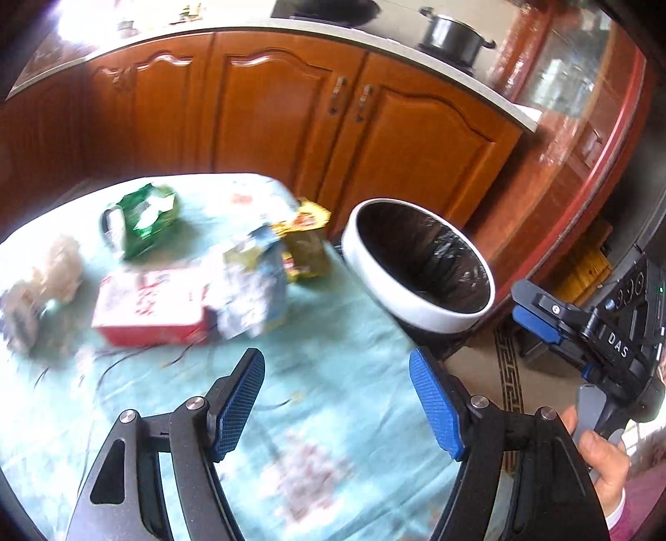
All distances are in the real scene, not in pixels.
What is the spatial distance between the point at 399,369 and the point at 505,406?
0.93 meters

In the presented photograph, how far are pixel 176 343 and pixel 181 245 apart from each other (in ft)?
0.34

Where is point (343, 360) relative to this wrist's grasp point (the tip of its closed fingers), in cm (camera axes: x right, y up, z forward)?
(0.6, -1.8, 4.5)

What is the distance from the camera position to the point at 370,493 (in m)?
0.12

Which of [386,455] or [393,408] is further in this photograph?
[393,408]

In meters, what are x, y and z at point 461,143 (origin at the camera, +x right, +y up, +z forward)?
(0.328, 0.370, 0.539)

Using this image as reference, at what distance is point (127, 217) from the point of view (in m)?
0.17

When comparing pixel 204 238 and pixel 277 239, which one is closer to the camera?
pixel 277 239

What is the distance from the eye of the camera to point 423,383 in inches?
3.87

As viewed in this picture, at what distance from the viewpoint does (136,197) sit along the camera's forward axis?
18.7cm

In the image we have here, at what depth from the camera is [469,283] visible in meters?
0.33

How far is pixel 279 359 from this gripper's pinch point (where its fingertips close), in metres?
0.05

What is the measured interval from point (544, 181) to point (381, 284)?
0.61 m

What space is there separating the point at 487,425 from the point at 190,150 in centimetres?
96.6

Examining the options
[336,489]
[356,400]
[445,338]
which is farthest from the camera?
[445,338]

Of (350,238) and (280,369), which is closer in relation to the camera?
(280,369)

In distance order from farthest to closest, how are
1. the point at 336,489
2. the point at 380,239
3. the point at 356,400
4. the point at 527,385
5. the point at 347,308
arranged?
the point at 527,385
the point at 380,239
the point at 347,308
the point at 356,400
the point at 336,489

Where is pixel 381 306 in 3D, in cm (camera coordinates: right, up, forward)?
(3.9, -1.9, 22.2)

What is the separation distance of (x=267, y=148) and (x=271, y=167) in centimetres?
6.4

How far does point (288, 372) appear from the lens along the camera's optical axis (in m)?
0.16

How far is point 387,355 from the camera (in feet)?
0.62

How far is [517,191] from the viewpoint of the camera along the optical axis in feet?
1.89

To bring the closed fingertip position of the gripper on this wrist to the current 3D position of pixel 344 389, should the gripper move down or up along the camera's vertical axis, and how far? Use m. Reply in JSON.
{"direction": "down", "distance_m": 0.035}

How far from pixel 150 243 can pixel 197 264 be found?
0.06 meters

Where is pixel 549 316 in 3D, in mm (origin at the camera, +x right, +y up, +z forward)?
(140, -21, 124)

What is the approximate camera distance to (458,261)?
13.56 inches

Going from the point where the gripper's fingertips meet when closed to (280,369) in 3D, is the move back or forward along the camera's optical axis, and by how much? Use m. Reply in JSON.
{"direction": "forward", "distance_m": 0.029}
